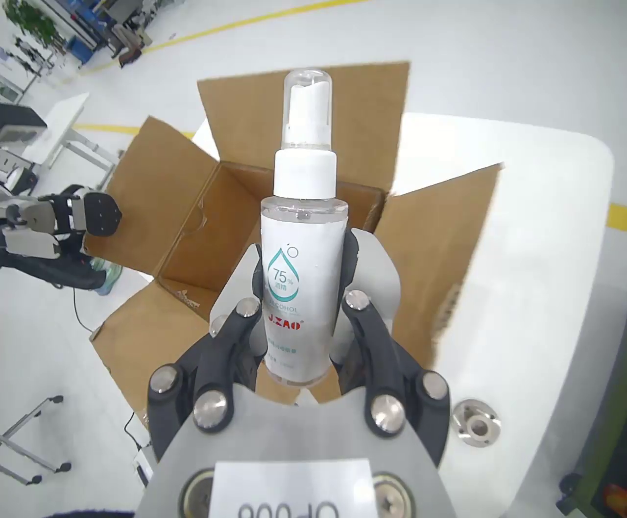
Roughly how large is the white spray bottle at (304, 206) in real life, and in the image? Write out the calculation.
Actual size ≈ 13.9 cm
Opposite edges: (304, 69), (304, 386)
Apparent size = 386 - 69 = 317 px
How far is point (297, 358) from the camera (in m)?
0.111
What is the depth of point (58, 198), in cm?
26.2
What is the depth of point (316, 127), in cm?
8.6
